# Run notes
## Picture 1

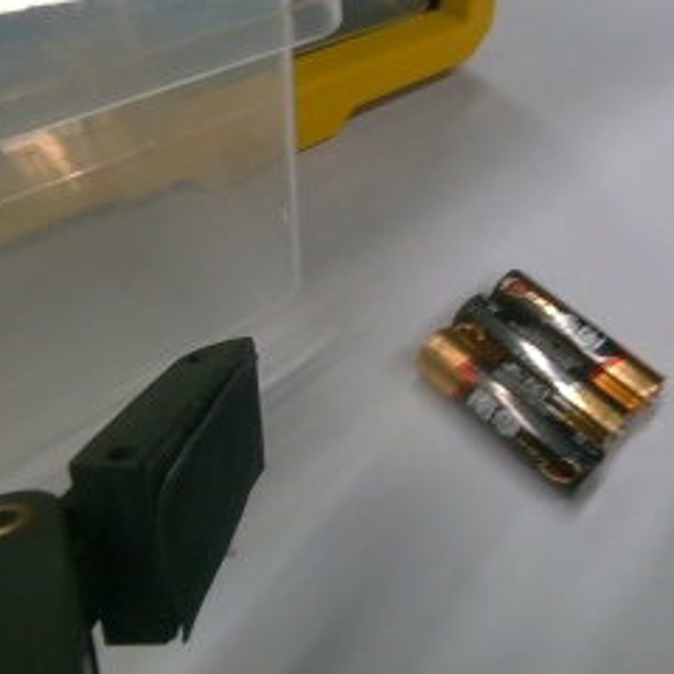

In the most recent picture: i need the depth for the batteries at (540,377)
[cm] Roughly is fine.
~15 cm

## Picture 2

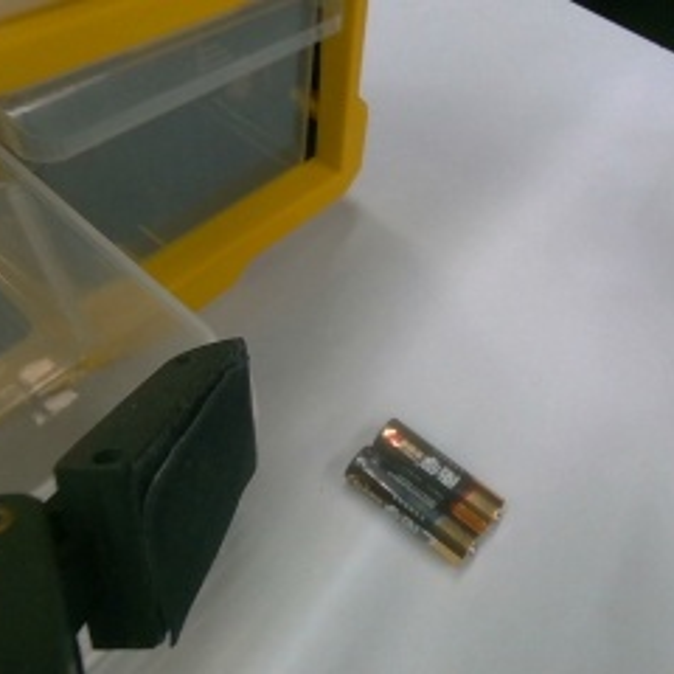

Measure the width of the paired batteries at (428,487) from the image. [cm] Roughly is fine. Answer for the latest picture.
~3 cm

